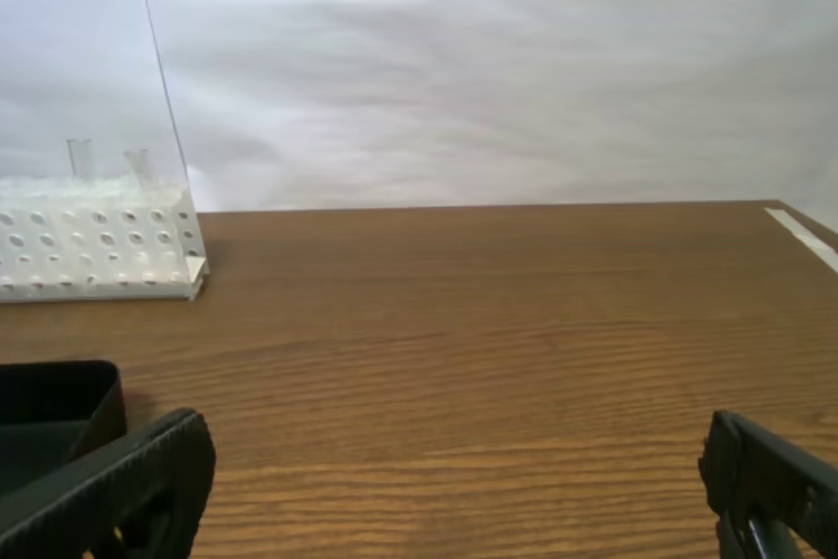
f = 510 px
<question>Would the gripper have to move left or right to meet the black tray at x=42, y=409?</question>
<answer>left</answer>
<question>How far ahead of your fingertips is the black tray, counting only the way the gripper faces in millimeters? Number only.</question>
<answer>132</answer>
